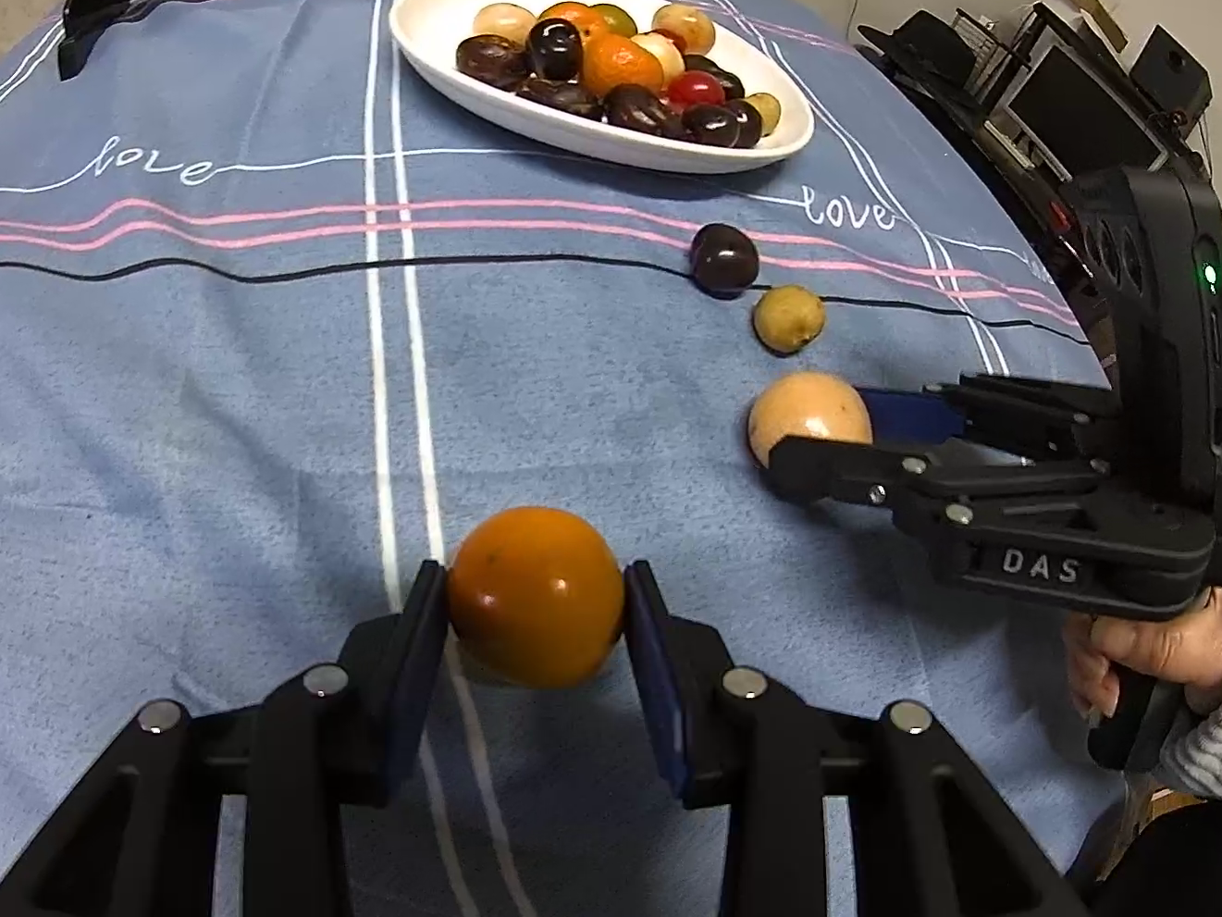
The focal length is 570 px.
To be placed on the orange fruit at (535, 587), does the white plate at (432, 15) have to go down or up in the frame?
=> down
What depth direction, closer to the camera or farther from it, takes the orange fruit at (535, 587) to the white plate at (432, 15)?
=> farther
